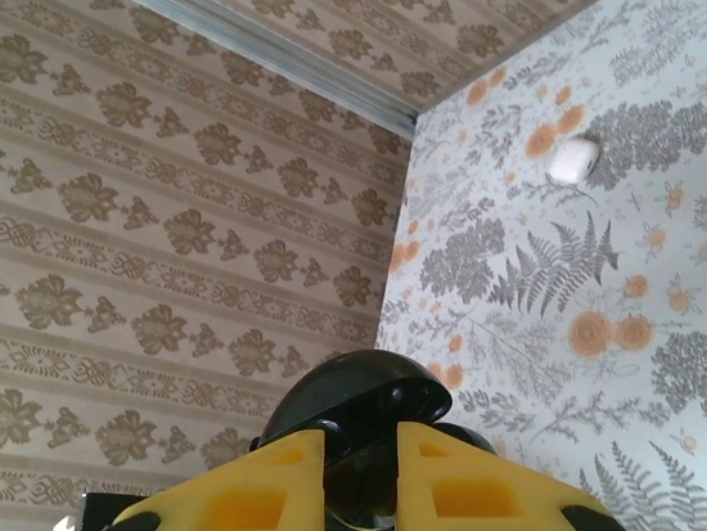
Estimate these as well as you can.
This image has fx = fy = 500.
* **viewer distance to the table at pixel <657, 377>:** 38.0 cm
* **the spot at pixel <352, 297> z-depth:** 82.7 cm
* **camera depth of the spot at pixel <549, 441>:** 44.4 cm
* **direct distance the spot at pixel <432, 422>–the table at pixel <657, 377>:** 34.8 cm
